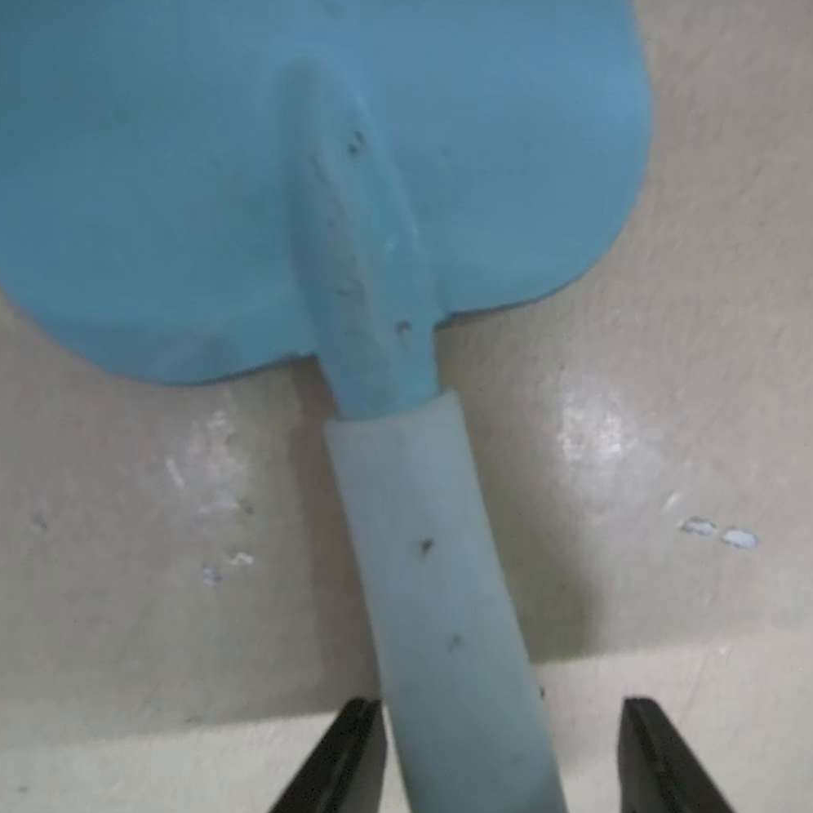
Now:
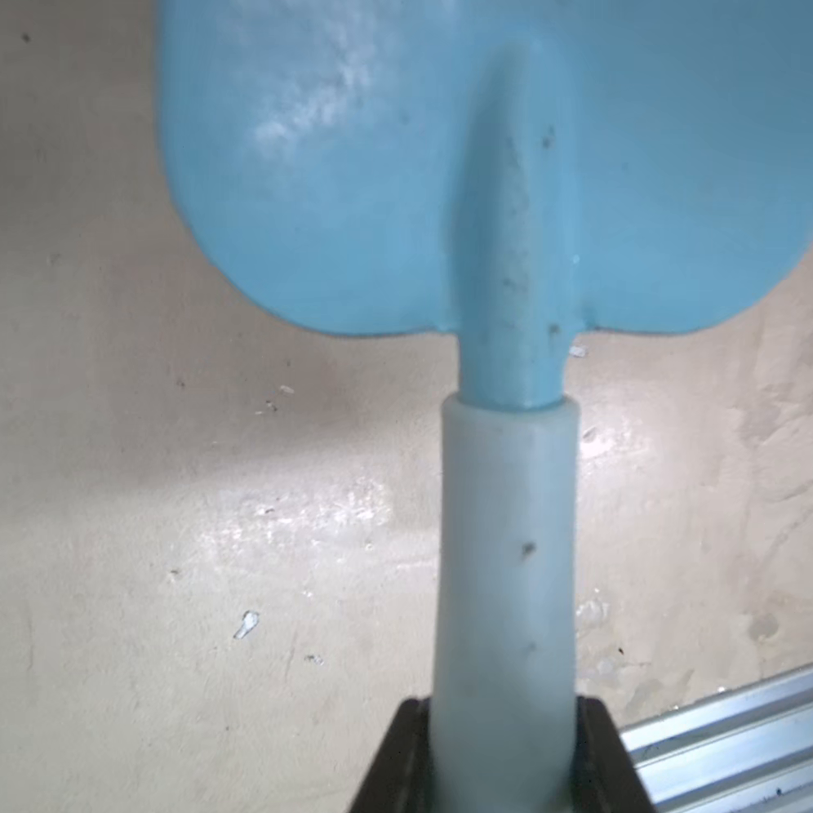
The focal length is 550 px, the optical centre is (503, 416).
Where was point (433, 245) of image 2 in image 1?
moved
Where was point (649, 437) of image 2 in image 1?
[806, 662]
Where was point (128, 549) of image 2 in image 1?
out of view
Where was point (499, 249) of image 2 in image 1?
moved
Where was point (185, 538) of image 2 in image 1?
[44, 748]
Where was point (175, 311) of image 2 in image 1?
[38, 397]
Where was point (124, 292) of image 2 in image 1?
out of view
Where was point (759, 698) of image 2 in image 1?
out of view
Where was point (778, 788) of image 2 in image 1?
out of view
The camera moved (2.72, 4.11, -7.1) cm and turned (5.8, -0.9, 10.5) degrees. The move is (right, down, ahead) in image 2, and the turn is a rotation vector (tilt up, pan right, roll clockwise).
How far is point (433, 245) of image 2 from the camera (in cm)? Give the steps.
Match in image 1: it moved, so can't triangulate
Depth ≈ 6.5 cm
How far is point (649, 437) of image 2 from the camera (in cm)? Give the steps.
Match in image 1: (806, 662)
Lens distortion: small, but non-square pixels can throw off triangulation
Depth ≈ 18.2 cm
